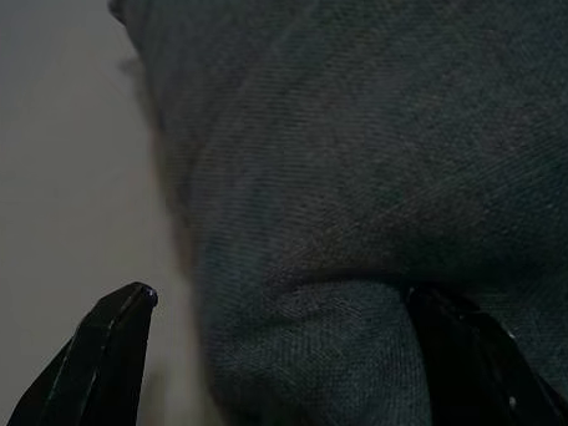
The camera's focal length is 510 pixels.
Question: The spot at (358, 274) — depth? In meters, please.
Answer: 0.094

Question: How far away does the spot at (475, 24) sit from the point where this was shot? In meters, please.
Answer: 0.095

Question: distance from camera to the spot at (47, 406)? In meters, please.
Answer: 0.069

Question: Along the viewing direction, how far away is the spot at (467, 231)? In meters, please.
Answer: 0.087

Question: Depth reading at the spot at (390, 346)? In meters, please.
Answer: 0.091

